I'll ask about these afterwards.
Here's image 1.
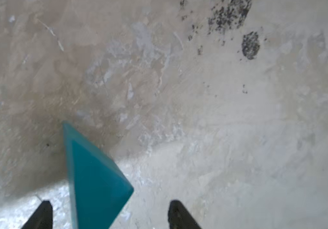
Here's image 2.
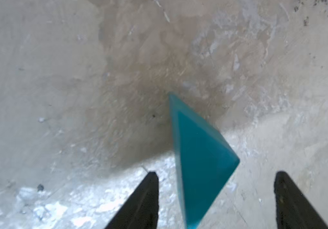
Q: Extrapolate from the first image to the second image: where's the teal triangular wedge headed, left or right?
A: right
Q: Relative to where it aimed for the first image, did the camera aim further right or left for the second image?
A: left
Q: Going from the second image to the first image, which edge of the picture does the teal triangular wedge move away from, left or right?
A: right
